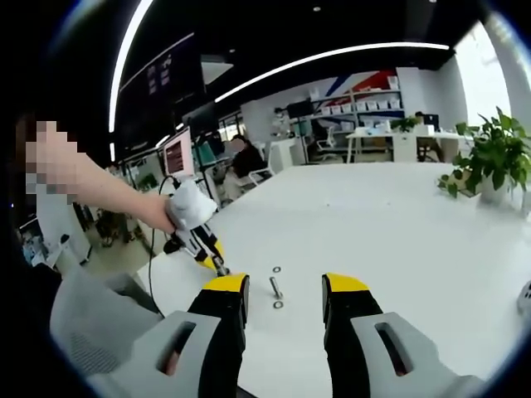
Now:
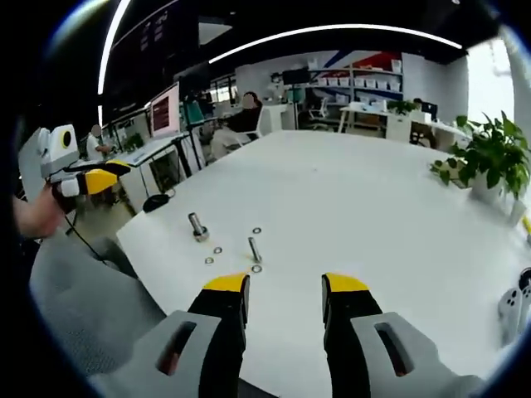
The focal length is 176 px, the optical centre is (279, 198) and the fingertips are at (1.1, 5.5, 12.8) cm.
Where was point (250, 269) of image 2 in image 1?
[272, 305]
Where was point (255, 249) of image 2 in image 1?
[276, 286]
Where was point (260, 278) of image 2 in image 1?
[281, 313]
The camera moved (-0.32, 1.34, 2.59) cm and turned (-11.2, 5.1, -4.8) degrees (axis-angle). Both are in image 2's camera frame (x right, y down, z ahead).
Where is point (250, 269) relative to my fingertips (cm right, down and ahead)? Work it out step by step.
In image 1: (272, 305)
Lens distortion: too large to triangulate
Estimated depth ≈ 29.1 cm
Right of the camera ≈ -5.2 cm
Down from the camera ≈ 12.7 cm
From the fingertips = (right, down, depth) - fingertips = (-5.2, 12.7, 29.1) - (1.1, 5.5, 12.8) = (-6.3, 7.2, 16.3) cm
Between the fingers? no
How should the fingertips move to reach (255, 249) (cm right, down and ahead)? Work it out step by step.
In image 1: (276, 286)
Lens distortion: small
With the camera's turn undone = (276, 286) rotated by (11.2, -5.1, 4.8) degrees = (256, 246)
Parallax in y = 246 - 249 = -3 px, too small to triangulate
Estimated depth ≈ 28.8 cm
Right of the camera ≈ -4.1 cm
Down from the camera ≈ 8.7 cm
From the fingertips = (right, down, depth) - fingertips = (-4.1, 8.7, 28.8) - (1.1, 5.5, 12.8) = (-5.2, 3.2, 16.0) cm
Between the fingers? no
